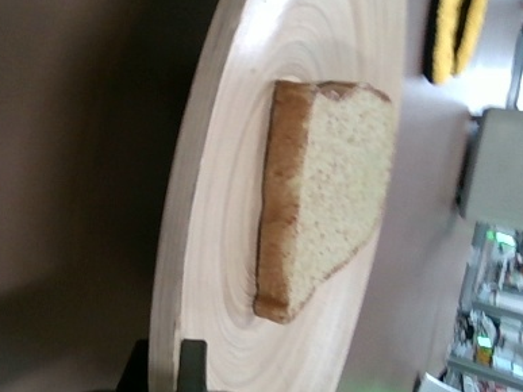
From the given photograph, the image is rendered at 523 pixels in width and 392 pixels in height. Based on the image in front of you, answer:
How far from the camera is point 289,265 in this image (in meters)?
0.24

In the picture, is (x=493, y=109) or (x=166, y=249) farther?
(x=493, y=109)

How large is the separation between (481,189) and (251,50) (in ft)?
3.42

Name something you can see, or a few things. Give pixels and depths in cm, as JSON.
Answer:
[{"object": "plate", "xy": [305, 24], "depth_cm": 23.7}, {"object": "bread", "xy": [325, 194], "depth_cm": 26.2}]

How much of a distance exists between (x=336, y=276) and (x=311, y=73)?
5.64 inches

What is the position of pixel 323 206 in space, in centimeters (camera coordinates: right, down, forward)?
(3.0, 0.5, 26.3)

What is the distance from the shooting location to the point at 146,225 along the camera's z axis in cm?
20.6

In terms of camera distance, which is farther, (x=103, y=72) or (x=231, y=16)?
(x=103, y=72)

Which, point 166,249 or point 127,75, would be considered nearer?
point 166,249

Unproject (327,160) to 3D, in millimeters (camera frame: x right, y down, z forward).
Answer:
(31, -17, 257)

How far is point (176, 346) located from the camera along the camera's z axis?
12.9cm

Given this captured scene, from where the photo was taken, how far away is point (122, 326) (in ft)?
0.67

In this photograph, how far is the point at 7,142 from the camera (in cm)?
14.1

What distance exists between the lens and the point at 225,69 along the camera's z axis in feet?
0.42

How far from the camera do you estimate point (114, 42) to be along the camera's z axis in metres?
0.17

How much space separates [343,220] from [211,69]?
7.22 inches

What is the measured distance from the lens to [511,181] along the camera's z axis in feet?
3.65

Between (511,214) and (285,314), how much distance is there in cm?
100.1
